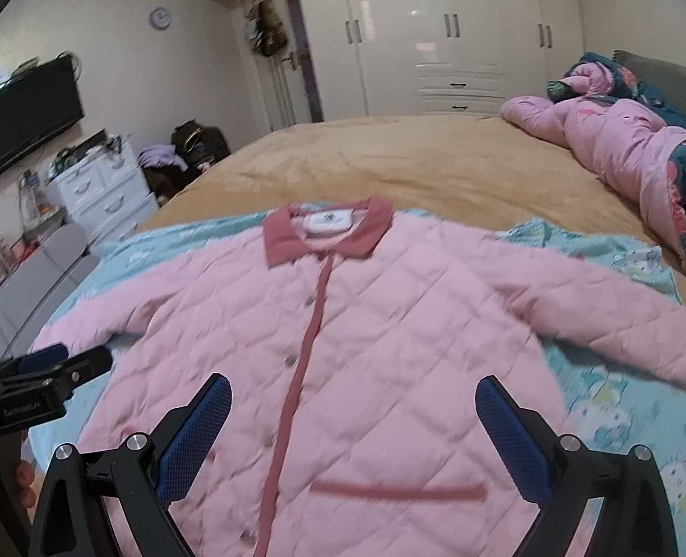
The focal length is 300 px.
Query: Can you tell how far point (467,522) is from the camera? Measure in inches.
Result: roughly 6.0 inches
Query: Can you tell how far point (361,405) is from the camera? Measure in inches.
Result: roughly 10.2 inches
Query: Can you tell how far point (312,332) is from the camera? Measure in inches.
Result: roughly 13.7 inches
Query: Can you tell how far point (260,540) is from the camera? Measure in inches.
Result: roughly 6.5 inches
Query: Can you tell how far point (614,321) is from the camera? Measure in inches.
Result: roughly 9.6 inches
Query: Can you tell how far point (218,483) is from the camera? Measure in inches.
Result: roughly 8.2 inches
